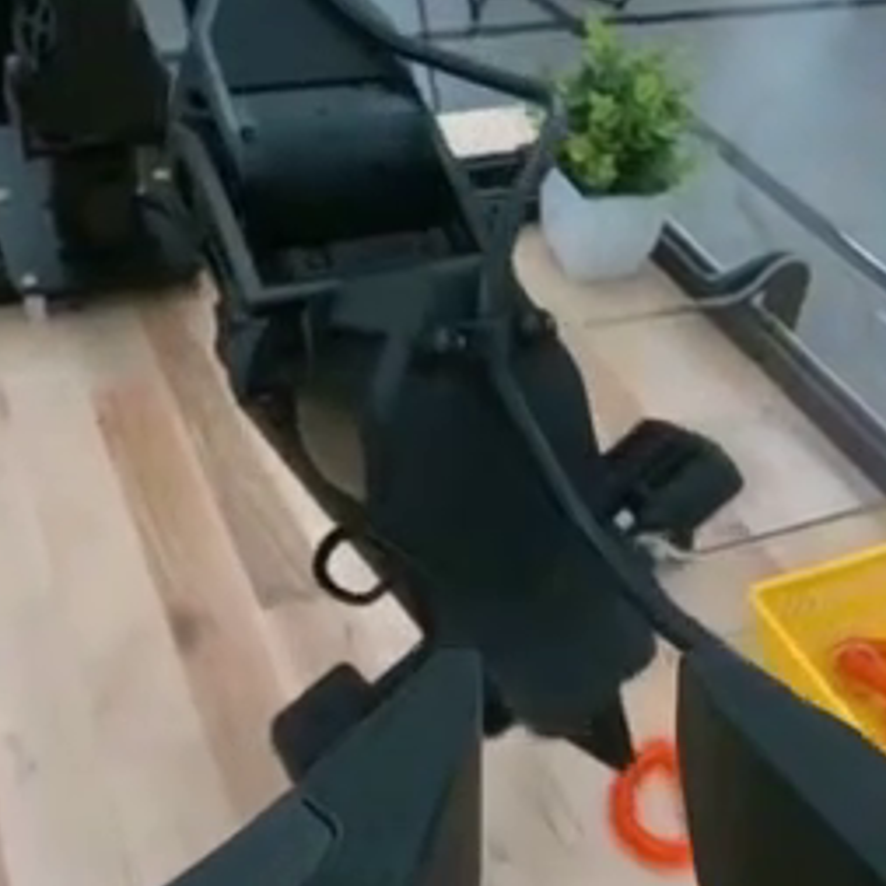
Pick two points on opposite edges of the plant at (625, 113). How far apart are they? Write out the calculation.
Actual size ≈ 8.8 cm
Edges: (625, 47), (625, 194)
Apparent size = 194 − 47 = 147 px
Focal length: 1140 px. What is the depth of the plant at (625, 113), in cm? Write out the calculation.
Distance = focal length × actual size / apparent size = 1140 × 8.8 / 147 = 68.2 cm
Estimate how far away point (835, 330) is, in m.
0.729
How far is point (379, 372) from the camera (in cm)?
27.4
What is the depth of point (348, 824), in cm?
7.0
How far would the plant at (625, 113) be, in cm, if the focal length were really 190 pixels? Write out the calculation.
Distance = focal length × actual size / apparent size = 190 × 8.8 / 147 = 11.4 cm
